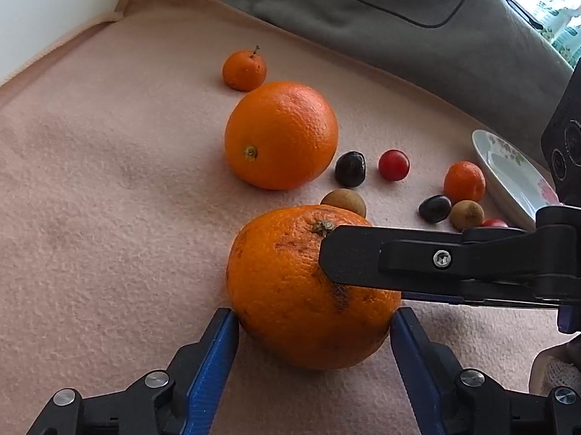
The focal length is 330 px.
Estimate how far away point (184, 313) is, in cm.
12.7
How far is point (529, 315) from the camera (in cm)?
22.4
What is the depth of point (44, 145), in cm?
13.9
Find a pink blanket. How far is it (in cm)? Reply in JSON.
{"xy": [61, 239], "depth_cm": 11.7}
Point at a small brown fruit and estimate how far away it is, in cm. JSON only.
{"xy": [337, 195], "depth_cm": 18.4}
